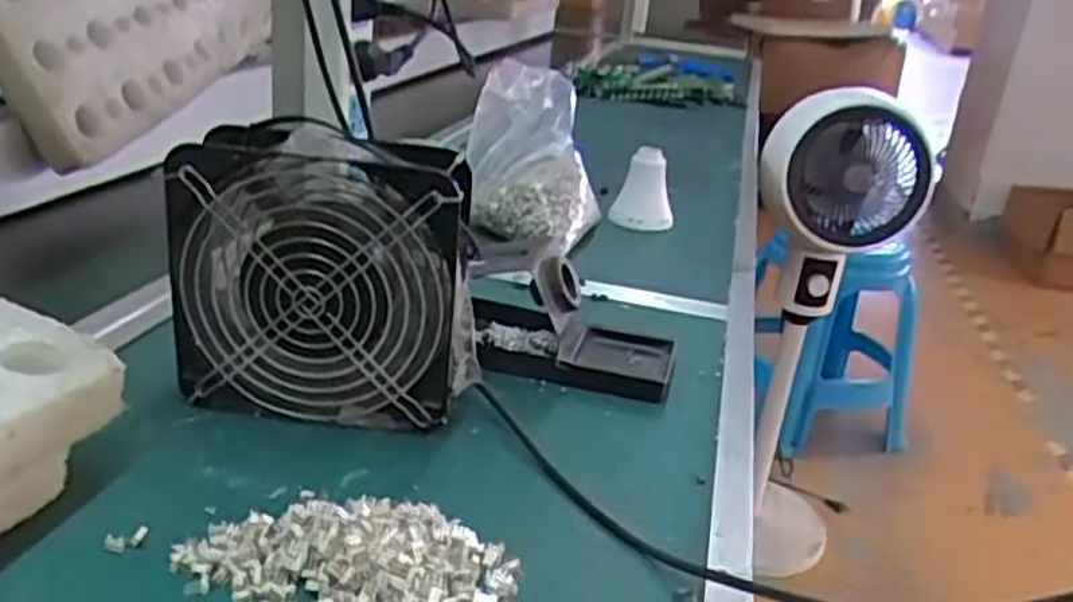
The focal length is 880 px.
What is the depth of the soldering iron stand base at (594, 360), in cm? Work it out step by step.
Opposite edges: (475, 327), (672, 371)
Actual span ~ 13.5 cm
Span in pixels = sqrt((672 - 475)**2 + (371 - 327)**2) = 202 px
Distance = focal length * actual span / span in pixels = 880 * 13.5 / 202 = 58.8 cm
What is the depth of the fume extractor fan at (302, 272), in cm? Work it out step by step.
Opposite edges: (169, 272), (465, 272)
Actual span ~ 16.1 cm
Span in pixels = 465 - 169 = 296 px
Distance = focal length * actual span / span in pixels = 880 * 16.1 / 296 = 47.9 cm
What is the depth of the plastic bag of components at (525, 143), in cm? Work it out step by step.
Opposite edges: (516, 59), (529, 237)
Actual span ~ 15.9 cm
Span in pixels = sqrt((529 - 516)**2 + (237 - 59)**2) = 178 px
Distance = focal length * actual span / span in pixels = 880 * 15.9 / 178 = 78.6 cm
